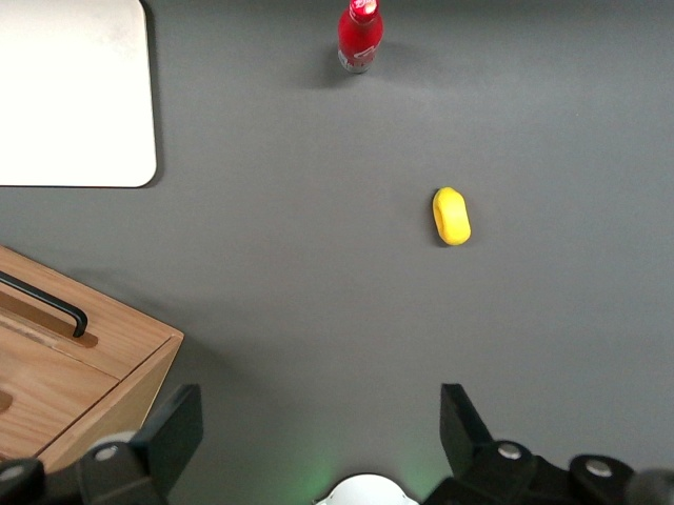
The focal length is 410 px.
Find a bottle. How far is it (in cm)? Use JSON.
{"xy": [361, 25], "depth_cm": 42.7}
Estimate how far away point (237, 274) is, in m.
0.625
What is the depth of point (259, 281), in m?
0.628
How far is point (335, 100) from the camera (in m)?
0.577
